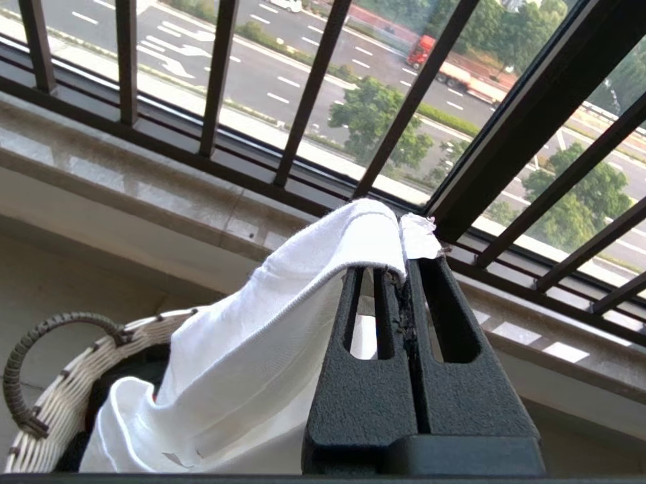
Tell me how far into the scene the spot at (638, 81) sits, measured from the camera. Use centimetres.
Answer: 54.8cm
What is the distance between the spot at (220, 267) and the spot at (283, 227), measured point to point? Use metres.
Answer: 0.157m
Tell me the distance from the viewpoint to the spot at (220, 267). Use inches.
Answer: 32.8in
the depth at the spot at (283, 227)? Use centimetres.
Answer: 77.0cm
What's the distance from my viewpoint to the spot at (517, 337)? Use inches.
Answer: 30.7in
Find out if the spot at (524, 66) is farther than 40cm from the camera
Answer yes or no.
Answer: Yes
